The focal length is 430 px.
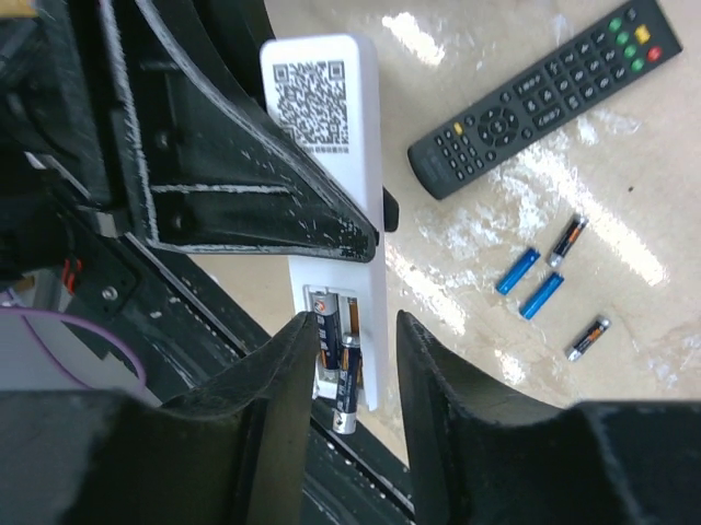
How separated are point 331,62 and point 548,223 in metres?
0.25

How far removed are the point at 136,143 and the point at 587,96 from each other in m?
0.28

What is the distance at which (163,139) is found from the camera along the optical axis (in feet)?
0.48

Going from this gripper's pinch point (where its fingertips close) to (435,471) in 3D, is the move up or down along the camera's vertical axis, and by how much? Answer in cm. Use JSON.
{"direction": "down", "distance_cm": 2.1}

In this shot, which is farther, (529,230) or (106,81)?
(529,230)

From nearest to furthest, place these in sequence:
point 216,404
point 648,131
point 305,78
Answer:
point 216,404
point 305,78
point 648,131

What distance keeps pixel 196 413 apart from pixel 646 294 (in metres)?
0.35

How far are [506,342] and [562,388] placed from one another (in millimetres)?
60

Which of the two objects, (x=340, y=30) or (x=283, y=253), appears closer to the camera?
(x=283, y=253)

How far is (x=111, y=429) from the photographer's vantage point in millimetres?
34

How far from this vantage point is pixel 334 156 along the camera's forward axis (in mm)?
144

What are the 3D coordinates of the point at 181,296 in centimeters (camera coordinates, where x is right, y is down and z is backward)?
(-17.7, 2.8, -42.7)

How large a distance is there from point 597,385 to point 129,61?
14.87 inches

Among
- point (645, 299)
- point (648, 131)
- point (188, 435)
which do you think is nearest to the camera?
point (188, 435)

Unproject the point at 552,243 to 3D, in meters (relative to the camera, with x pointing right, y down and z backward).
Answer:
(0.149, -0.020, -0.331)

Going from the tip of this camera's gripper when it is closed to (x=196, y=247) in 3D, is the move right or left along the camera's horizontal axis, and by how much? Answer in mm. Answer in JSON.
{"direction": "left", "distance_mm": 57}

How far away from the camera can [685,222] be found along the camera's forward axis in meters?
0.31

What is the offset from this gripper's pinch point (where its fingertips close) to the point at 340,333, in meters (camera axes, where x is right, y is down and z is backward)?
(-0.007, 0.009, -0.032)

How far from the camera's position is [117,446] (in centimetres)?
3.6

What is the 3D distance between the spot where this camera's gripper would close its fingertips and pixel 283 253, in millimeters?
36

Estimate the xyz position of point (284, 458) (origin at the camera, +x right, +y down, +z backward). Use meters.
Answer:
(-0.016, 0.040, -0.091)

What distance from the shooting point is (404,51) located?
0.32 m

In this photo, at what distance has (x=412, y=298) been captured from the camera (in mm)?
369

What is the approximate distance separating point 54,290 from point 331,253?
44.1 cm

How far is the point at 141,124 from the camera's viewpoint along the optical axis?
0.14 m

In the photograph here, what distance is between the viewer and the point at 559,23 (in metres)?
0.30

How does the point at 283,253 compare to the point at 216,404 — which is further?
the point at 283,253
